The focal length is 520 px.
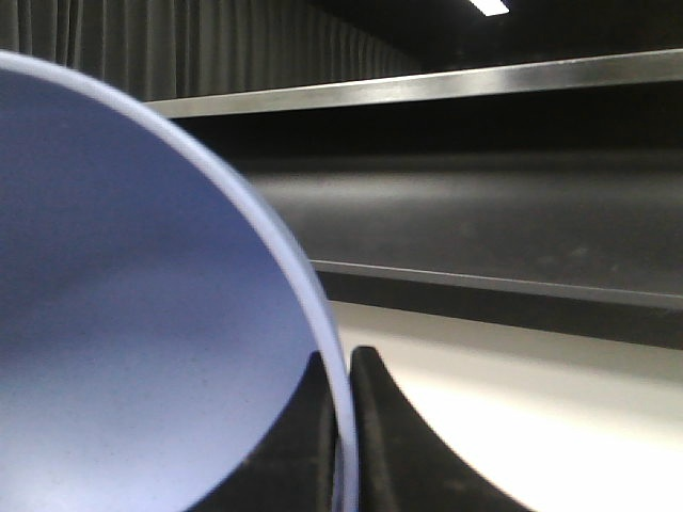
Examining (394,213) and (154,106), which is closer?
(394,213)

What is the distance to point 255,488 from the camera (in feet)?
0.216

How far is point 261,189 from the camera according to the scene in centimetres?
39.6

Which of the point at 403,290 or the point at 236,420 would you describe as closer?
the point at 236,420

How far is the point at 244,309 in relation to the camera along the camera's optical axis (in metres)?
0.137

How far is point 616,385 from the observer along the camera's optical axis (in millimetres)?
320

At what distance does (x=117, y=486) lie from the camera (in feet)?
0.483

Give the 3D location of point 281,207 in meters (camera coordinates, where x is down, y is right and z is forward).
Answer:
(-0.028, -0.048, 0.384)

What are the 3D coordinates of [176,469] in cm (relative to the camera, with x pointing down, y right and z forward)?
(6.2, -4.7, 14.6)

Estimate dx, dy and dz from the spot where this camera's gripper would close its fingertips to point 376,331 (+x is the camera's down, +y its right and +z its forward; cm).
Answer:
(3.4, 2.3, 28.2)

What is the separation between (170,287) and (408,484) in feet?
0.320

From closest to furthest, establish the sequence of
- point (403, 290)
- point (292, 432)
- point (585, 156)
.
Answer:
point (292, 432) < point (585, 156) < point (403, 290)

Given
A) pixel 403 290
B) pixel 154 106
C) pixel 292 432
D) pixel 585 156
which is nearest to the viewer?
pixel 292 432

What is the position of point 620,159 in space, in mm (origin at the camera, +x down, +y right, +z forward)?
(-44, 143, 274)

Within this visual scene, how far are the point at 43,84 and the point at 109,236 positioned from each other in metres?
0.050

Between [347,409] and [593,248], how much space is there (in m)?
0.232

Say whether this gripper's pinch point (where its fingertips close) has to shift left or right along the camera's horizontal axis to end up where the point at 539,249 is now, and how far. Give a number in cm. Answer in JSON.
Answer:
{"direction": "right", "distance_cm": 10.8}

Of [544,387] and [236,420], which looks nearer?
[236,420]

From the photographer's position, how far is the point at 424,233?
0.326 m

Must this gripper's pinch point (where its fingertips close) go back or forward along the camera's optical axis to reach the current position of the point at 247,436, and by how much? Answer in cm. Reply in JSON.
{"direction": "forward", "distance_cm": 2.5}

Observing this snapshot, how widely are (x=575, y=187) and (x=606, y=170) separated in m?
0.017

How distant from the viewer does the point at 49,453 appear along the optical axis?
0.147 meters

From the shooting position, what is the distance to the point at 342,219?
357mm

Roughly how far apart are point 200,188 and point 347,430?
0.067 m

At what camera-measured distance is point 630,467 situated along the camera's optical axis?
312 millimetres

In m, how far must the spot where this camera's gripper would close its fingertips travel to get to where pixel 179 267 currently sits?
0.057

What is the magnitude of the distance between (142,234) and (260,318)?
39 mm
